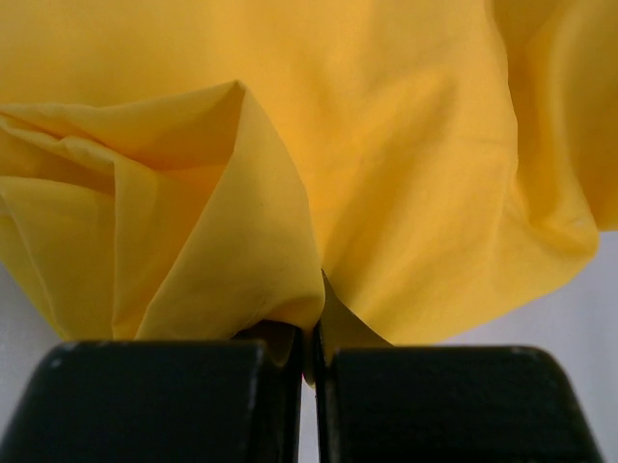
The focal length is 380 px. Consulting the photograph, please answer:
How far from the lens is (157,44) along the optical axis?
12.8cm

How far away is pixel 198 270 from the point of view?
0.090 meters

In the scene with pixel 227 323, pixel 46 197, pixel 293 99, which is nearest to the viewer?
pixel 227 323

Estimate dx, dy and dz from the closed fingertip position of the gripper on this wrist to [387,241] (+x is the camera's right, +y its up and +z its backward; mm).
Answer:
(34, 12, -13)

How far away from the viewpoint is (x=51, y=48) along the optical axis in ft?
0.388

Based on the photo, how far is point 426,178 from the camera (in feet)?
0.567

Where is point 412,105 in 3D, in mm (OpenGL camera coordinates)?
(46, 57, -174)

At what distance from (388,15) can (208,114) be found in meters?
0.100

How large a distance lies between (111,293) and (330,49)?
0.123 meters

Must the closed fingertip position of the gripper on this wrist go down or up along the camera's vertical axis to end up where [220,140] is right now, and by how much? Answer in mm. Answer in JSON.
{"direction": "up", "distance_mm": 46}

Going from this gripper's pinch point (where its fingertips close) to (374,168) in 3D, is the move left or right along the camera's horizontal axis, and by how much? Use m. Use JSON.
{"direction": "right", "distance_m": 0.029}

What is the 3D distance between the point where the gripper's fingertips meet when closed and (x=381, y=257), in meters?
0.034

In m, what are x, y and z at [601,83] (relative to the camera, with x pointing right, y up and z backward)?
(0.167, 0.084, -0.217)

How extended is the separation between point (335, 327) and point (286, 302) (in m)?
0.013

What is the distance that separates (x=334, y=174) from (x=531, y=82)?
0.145 metres

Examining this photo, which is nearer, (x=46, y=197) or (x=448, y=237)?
(x=46, y=197)

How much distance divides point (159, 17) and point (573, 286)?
0.925 feet

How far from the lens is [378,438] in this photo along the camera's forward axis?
29 millimetres

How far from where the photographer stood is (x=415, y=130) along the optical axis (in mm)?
174

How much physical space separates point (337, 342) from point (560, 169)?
0.206m

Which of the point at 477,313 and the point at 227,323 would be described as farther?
the point at 477,313

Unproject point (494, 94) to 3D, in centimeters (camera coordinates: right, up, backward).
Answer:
(9.7, 7.1, -19.9)

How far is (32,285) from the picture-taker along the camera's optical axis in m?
0.113

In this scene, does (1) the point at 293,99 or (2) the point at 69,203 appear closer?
(2) the point at 69,203

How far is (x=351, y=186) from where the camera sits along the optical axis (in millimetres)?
165

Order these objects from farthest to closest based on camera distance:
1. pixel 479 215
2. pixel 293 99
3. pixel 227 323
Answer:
pixel 479 215
pixel 293 99
pixel 227 323

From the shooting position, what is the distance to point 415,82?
17.4 cm
